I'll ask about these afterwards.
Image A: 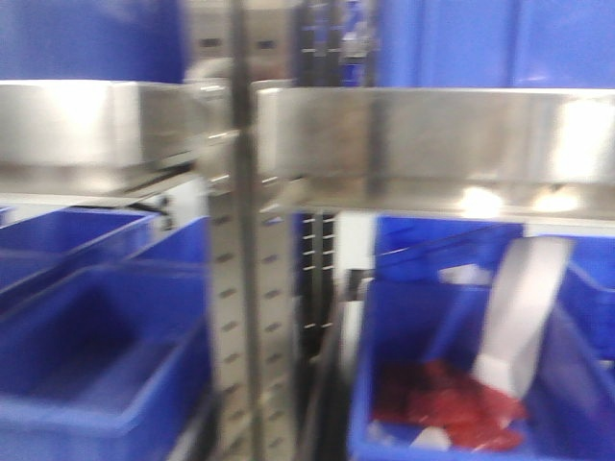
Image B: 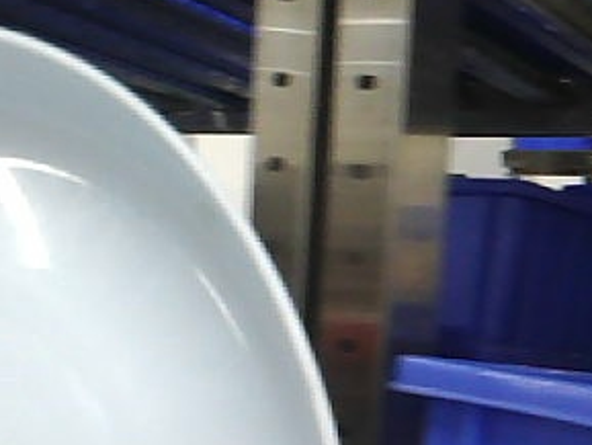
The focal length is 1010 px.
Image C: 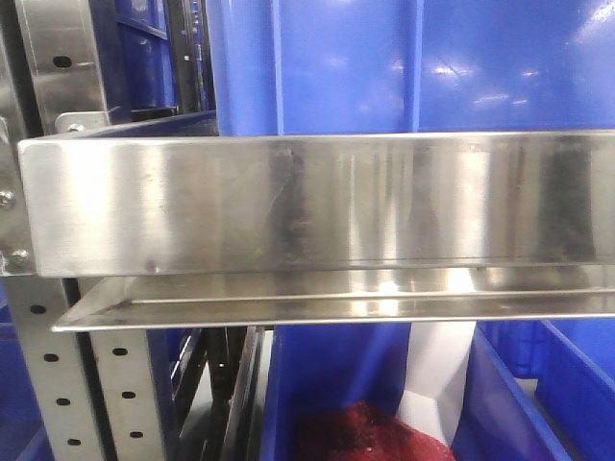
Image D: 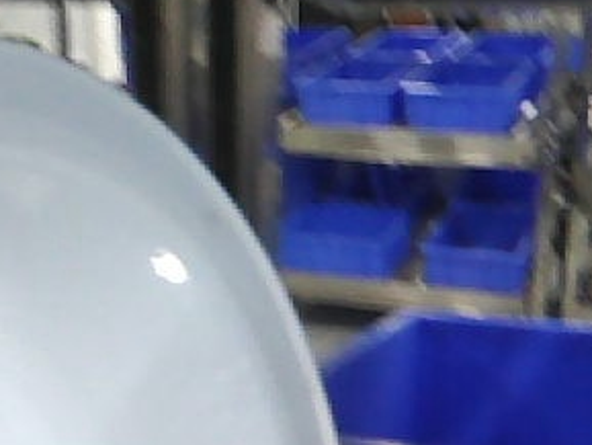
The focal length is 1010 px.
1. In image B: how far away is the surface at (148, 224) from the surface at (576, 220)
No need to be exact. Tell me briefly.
Roughly 90 cm.
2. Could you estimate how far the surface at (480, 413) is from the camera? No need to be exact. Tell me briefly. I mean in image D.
97 cm from the camera.
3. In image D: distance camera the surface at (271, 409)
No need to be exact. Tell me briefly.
Depth: 18 cm.
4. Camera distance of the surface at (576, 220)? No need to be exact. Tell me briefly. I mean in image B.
Close to 102 cm.
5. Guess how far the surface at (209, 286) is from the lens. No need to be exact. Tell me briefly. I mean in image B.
It's about 17 cm away.
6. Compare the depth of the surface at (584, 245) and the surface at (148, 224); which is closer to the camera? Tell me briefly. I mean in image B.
The surface at (148, 224) is closer to the camera.
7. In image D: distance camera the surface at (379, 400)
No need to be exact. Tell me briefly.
The camera is 88 cm from the surface at (379, 400).
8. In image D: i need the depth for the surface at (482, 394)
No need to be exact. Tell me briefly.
97 cm from the camera.
